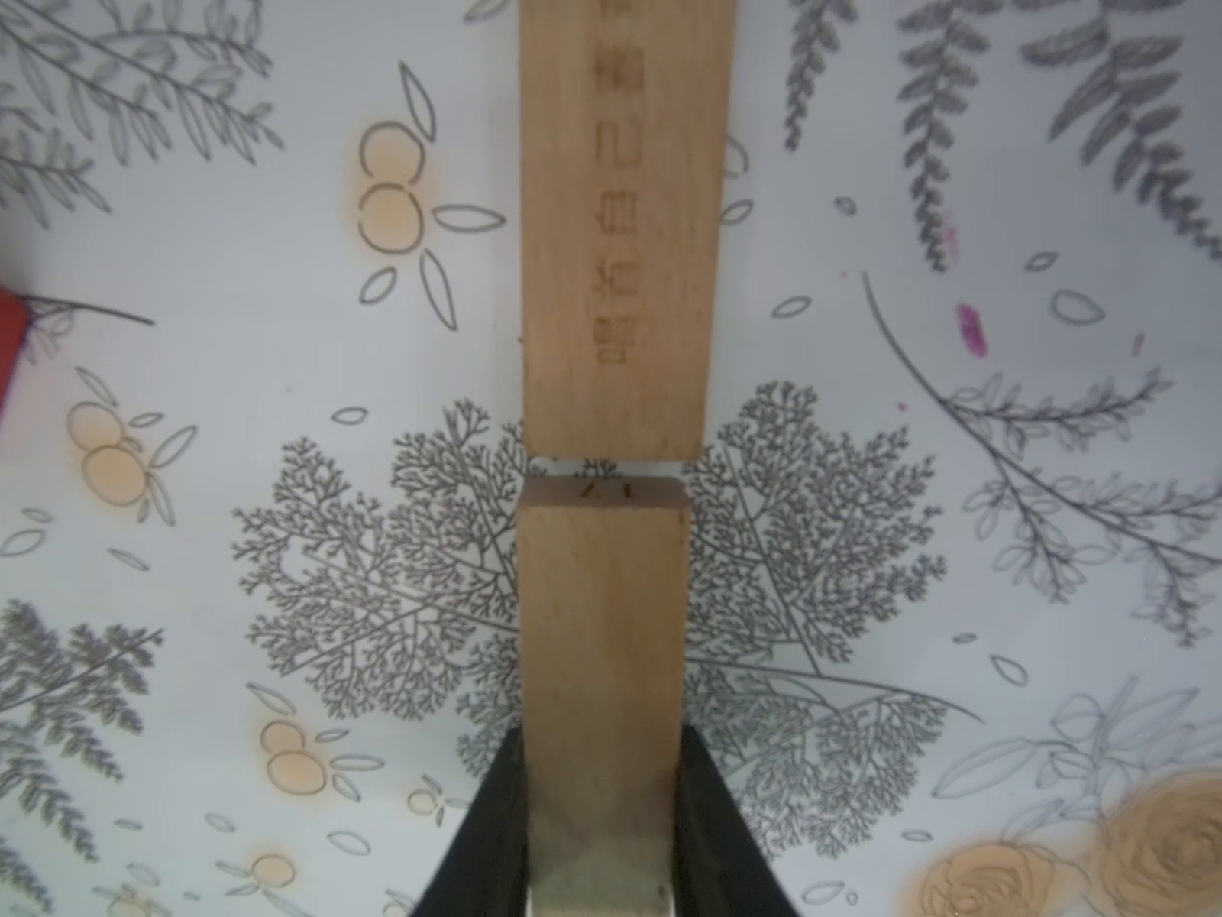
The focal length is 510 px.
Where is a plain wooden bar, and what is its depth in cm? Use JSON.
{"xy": [604, 533], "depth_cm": 7.5}
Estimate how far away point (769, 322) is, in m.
0.080
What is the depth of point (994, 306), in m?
0.080
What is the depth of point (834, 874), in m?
0.106
